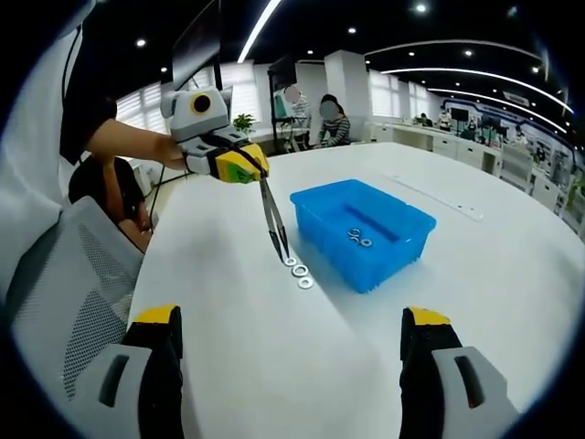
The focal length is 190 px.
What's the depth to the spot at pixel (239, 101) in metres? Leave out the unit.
3.57
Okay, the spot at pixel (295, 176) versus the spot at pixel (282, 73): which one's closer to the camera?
spot at pixel (295, 176)
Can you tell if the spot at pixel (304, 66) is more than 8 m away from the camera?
Nope
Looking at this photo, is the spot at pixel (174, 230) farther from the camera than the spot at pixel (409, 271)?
Yep
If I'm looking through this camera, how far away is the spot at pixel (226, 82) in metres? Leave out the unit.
3.25
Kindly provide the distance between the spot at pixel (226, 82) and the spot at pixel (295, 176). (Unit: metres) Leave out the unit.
4.31
